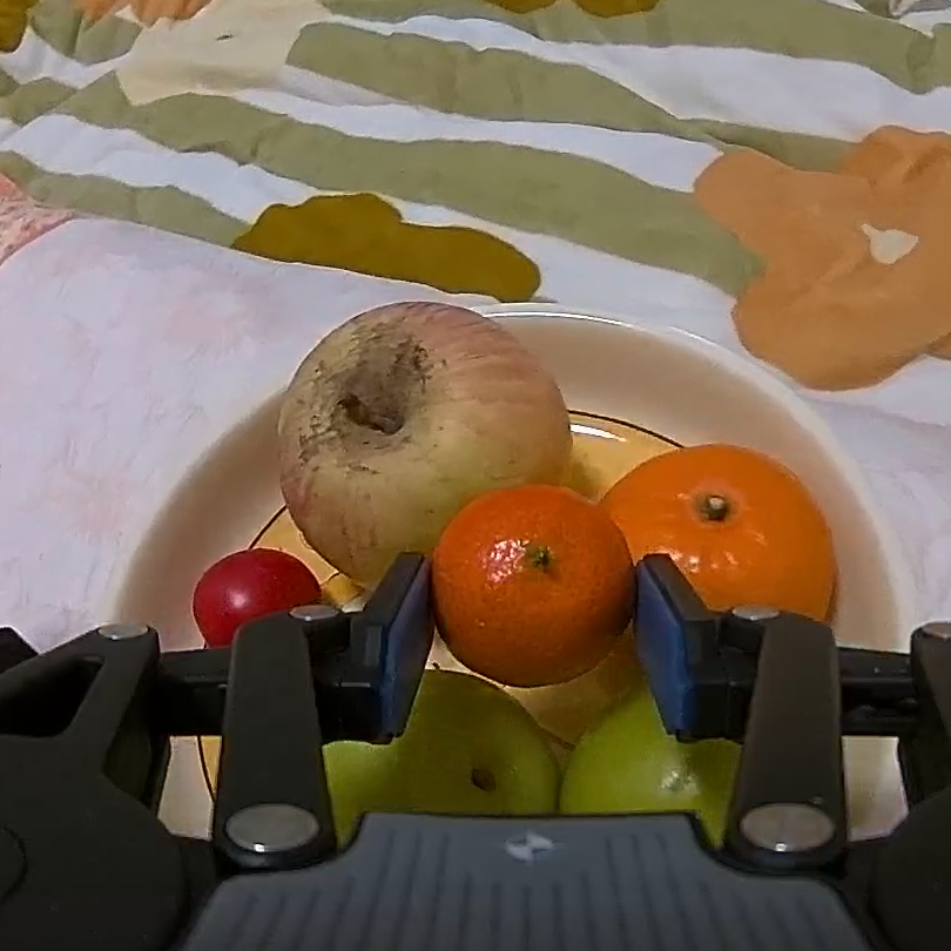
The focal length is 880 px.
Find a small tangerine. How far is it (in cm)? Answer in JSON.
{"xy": [532, 585], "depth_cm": 13.0}
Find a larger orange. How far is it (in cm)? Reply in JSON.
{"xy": [732, 526], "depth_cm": 18.1}
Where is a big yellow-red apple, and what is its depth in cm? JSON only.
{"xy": [426, 456], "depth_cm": 18.7}
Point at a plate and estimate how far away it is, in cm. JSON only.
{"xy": [749, 373], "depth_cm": 22.8}
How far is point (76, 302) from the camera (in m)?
0.341
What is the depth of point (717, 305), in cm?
53.9
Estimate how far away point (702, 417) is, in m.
0.238
